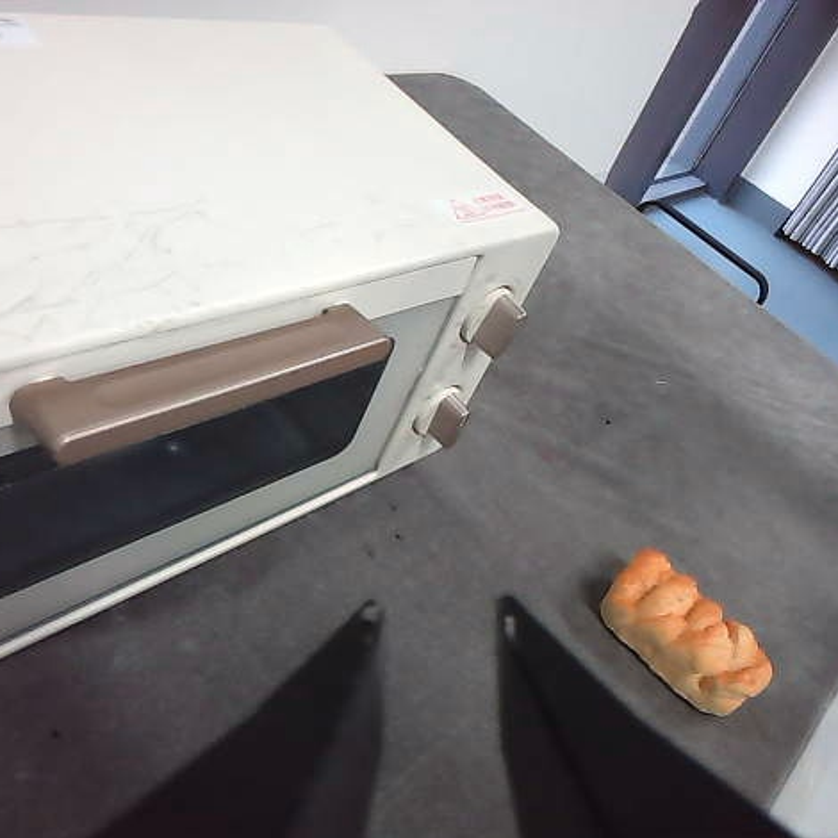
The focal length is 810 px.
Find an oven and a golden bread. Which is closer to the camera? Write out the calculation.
Oven: at (125, 232), depth ~ 28.7 cm
Golden bread: at (685, 630), depth ~ 48.5 cm
Comparison: 28.7 < 48.5
Closer to the camera: oven
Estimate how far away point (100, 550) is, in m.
0.345
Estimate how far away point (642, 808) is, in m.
0.069
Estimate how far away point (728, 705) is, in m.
0.481
